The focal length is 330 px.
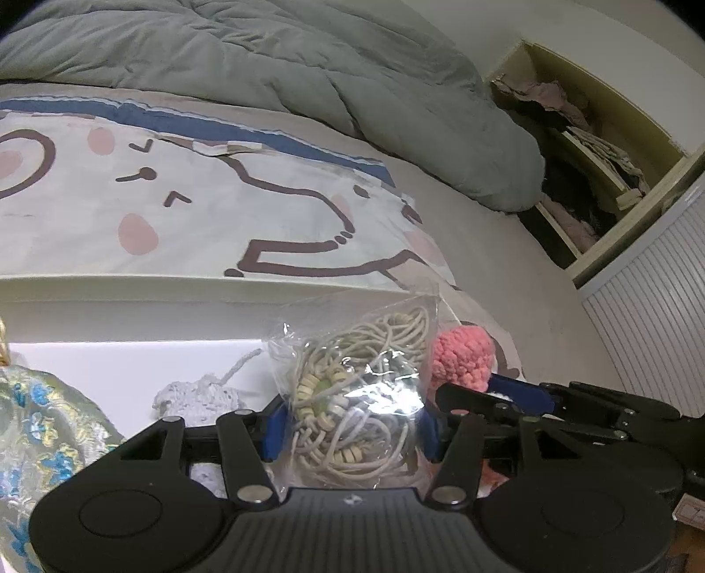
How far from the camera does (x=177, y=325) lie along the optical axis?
0.512ft

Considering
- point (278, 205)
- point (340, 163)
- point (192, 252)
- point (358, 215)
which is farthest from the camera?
point (340, 163)

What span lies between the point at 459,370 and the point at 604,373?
28.55 inches

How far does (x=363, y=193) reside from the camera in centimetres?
37.7

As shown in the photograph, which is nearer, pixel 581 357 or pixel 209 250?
pixel 209 250

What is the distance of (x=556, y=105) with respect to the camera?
83.5cm

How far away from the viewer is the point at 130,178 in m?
0.208

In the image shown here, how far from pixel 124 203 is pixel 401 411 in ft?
0.789

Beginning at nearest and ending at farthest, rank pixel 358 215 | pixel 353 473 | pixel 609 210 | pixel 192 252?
pixel 353 473 < pixel 192 252 < pixel 358 215 < pixel 609 210

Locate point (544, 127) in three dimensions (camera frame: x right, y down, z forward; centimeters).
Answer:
(68.3, -69.1, 86.5)

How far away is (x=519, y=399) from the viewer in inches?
7.20

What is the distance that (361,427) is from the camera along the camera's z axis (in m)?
0.119

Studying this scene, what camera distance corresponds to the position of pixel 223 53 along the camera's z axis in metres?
0.353

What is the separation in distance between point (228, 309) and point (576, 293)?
96.6 centimetres

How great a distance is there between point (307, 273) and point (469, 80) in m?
1.008

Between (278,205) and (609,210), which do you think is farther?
(609,210)

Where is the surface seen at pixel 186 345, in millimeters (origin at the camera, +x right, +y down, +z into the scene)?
(-92, 13, 166)

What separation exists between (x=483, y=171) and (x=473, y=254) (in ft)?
1.220

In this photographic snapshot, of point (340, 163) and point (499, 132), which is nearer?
point (340, 163)

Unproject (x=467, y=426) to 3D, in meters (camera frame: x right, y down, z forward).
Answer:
(0.035, 0.032, 0.093)

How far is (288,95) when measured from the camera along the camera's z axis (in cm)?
45.2

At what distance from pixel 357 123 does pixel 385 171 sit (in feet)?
0.494

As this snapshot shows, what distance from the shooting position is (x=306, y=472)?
11.7cm
